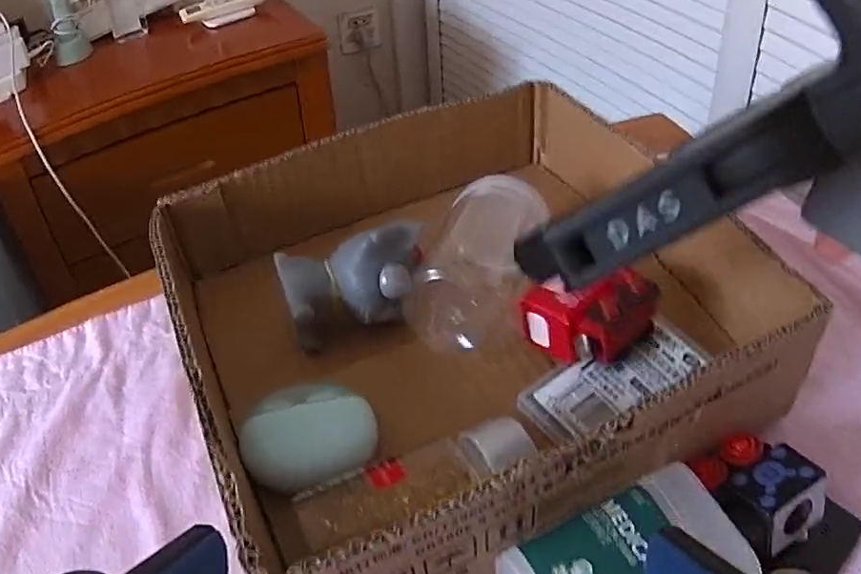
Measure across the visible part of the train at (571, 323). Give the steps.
Actual size ~ 6.4 cm
Edge pixels: (523, 332), (657, 309)
Apparent size = sqrt((657 - 523)**2 + (332 - 309)**2) = 136 px
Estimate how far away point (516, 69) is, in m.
1.106
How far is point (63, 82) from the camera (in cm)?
82.3
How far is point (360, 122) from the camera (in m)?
1.417
